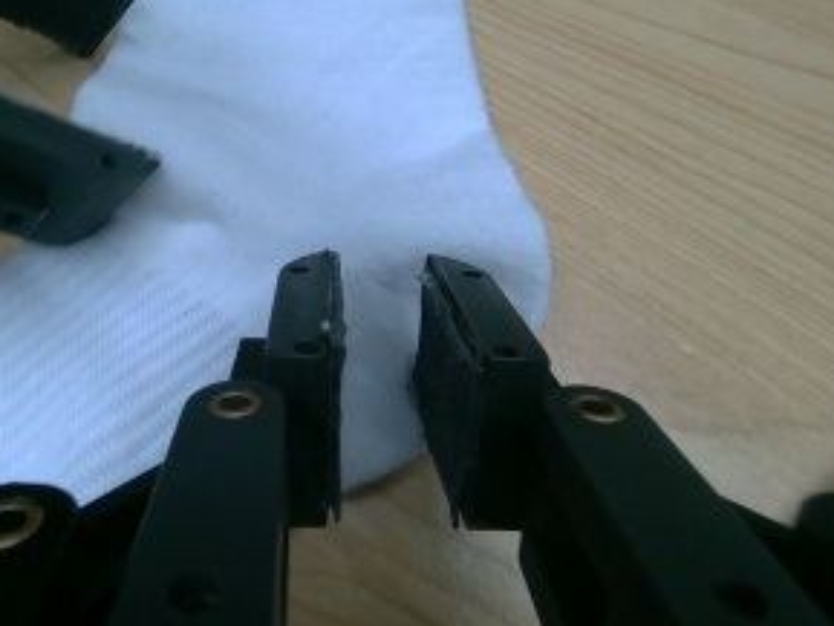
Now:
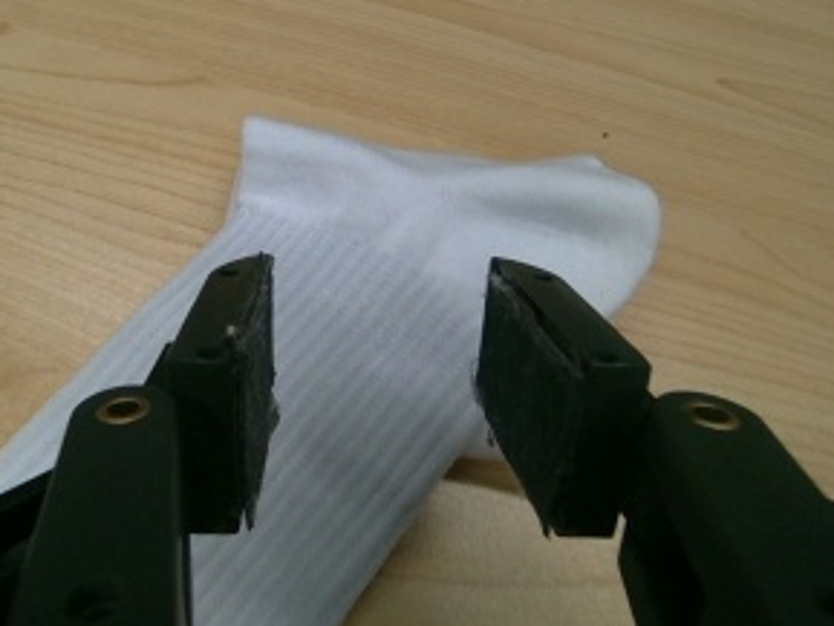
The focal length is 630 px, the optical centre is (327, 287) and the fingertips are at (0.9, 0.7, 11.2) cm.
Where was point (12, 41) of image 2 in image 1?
out of view
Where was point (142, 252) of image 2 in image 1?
out of view
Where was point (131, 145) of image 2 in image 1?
out of view
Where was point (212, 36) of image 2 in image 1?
out of view
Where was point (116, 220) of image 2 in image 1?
out of view
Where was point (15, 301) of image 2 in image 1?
[748, 324]
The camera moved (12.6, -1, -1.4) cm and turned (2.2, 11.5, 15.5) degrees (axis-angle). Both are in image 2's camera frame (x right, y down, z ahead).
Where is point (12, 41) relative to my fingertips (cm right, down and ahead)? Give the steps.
Same point in image 1: out of view, so can't triangulate
Estimated depth ≈ 18.9 cm
Right of the camera = (x - centre x) * depth / focal length = (12 - 327) * 18.9 / 630 = -9.4 cm
Down from the camera = (y - centre y) * depth / focal length = (41 - 287) * 18.9 / 630 = -7.4 cm
From the fingertips = (right, down, depth) - fingertips = (-9.4, -7.4, 18.9) - (0.9, 0.7, 11.2) = (-10.3, -8.1, 7.7) cm
Between the fingers? no
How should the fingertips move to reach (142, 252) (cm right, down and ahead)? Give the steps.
Same point in image 1: out of view, so can't triangulate
Estimated depth ≈ 15.4 cm
Right of the camera = (x - centre x) * depth / focal length = (142 - 327) * 15.4 / 630 = -4.5 cm
Down from the camera = (y - centre y) * depth / focal length = (252 - 287) * 15.4 / 630 = -0.9 cm
From the fingertips = (right, down, depth) - fingertips = (-4.5, -0.9, 15.4) - (0.9, 0.7, 11.2) = (-5.4, -1.6, 4.2) cm
Between the fingers? no
